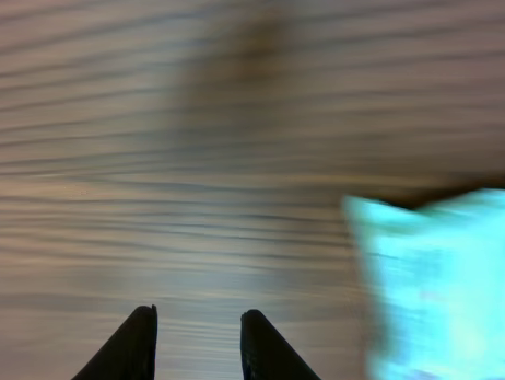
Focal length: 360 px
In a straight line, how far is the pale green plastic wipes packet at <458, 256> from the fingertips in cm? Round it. about 11cm
